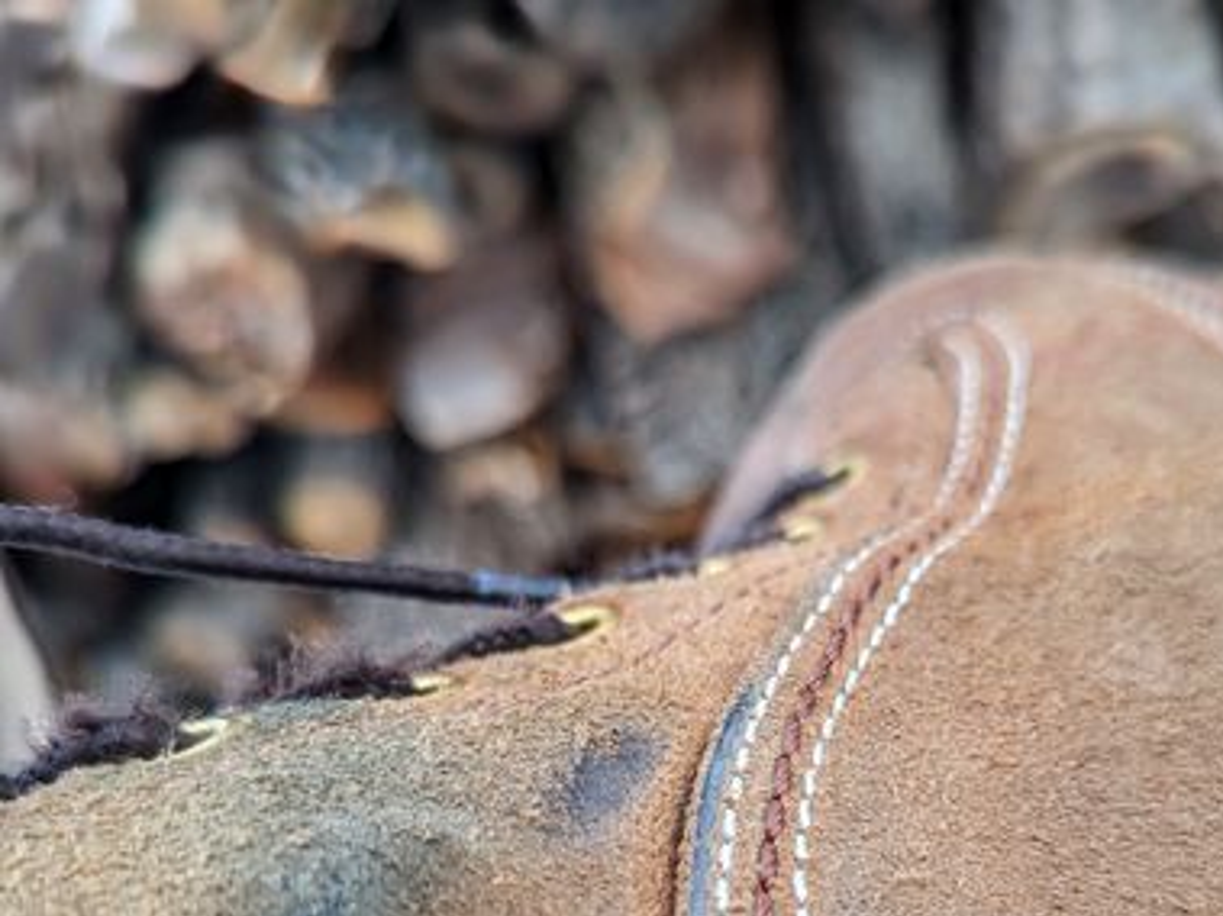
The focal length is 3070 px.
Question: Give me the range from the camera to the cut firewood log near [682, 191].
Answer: 1.28 meters

